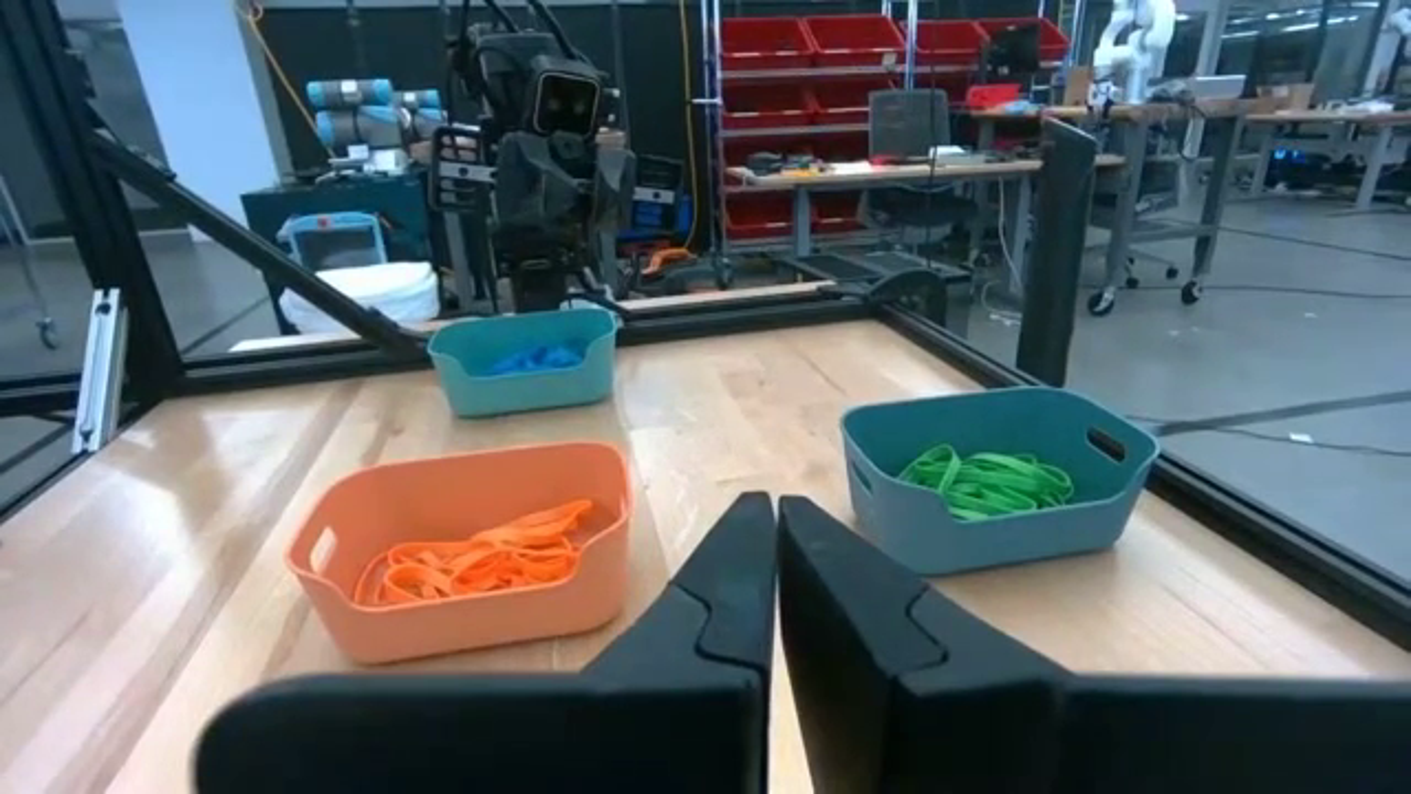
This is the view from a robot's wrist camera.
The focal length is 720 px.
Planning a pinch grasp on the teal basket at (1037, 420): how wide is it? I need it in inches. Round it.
Probably around 6 inches.
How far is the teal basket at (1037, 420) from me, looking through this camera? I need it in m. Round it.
0.44 metres or so.
